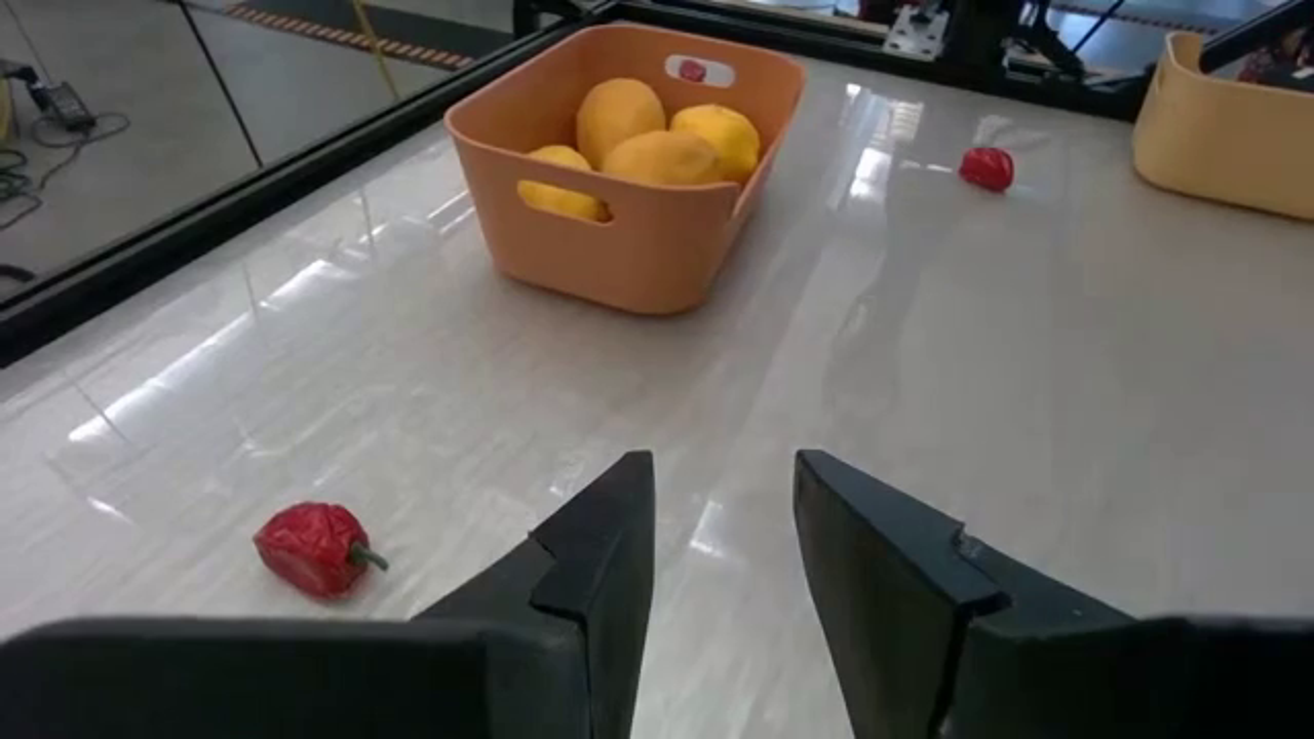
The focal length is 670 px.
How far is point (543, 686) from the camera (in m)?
0.046
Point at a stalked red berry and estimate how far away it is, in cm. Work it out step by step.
Location: (313, 545)
Opposite edges: (286, 508), (348, 593)
Apparent size = √((348 - 286)² + (593 - 508)²) = 105 px
Real size ≈ 3.6 cm
Depth = focal length · real size / apparent size = 670 · 3.6 / 105 = 23.0 cm
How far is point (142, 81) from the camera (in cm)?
271.5
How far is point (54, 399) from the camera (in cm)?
27.7
